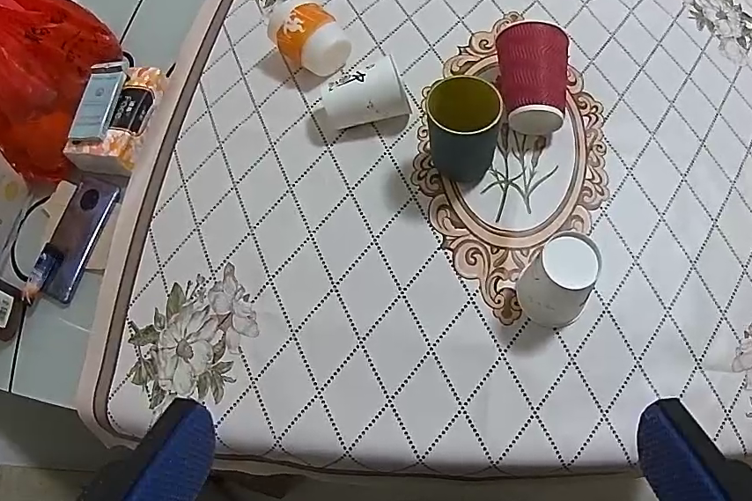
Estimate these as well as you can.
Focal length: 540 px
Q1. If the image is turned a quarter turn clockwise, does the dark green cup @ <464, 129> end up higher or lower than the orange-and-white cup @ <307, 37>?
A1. Lower

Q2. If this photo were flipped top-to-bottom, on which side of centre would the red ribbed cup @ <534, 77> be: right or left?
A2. Right

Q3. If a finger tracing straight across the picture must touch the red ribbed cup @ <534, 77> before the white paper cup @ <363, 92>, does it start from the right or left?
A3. Right

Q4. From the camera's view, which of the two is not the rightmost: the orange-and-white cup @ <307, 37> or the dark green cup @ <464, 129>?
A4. The orange-and-white cup

